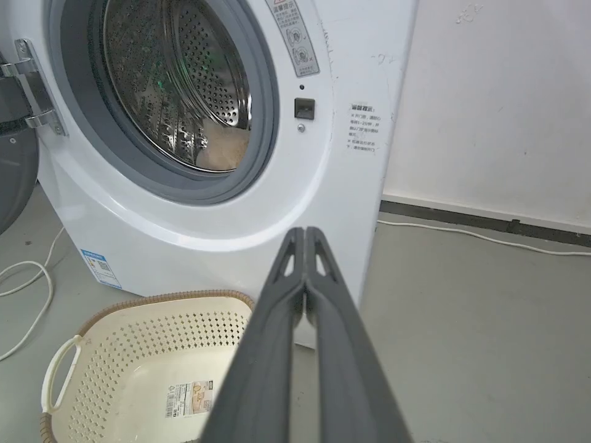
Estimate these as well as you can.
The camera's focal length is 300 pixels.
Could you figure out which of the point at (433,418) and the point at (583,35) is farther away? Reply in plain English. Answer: The point at (583,35) is farther.
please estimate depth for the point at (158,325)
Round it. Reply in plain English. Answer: 0.57 metres, roughly.
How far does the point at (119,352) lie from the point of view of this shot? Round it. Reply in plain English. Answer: Around 0.55 metres.
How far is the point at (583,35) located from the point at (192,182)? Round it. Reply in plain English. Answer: Approximately 0.84 metres.
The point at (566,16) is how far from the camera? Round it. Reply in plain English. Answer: Its depth is about 0.60 metres.
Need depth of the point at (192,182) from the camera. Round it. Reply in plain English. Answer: 0.53 metres.
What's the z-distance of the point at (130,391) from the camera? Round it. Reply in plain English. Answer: 0.55 metres.
